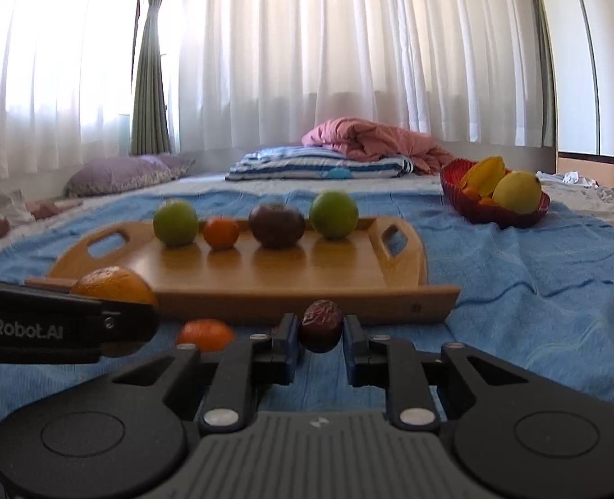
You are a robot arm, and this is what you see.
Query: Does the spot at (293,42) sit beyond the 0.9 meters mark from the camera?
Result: Yes.
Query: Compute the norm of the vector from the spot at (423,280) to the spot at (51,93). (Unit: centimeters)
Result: 157.5 centimeters.
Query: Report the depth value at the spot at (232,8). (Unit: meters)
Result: 1.524 meters.
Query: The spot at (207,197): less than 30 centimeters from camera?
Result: No.
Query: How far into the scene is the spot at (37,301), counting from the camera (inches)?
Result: 2.8 inches.
